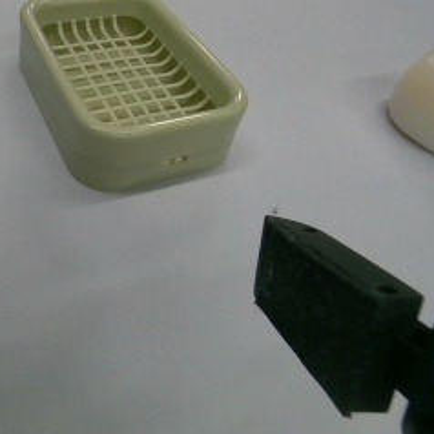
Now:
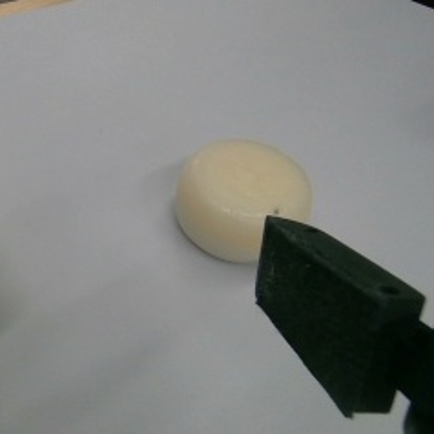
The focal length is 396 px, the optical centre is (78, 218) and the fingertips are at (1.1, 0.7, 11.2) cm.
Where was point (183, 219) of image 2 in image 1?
[399, 116]
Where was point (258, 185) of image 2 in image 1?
out of view
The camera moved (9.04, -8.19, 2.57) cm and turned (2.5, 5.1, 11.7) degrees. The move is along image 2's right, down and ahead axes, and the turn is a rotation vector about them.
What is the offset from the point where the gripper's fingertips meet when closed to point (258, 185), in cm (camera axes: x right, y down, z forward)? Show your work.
Match in image 1: out of view, so can't triangulate
Depth: about 19.2 cm
Right of the camera = (x - centre x) * depth / focal length = (258 - 78) * 19.2 / 396 = 8.7 cm
Down from the camera = (y - centre y) * depth / focal length = (185 - 218) * 19.2 / 396 = -1.6 cm
Offset = (right, down, depth) - fingertips = (8.7, -1.6, 19.2) - (1.1, 0.7, 11.2) = (7.6, -2.3, 8.0) cm
Between the fingers? no
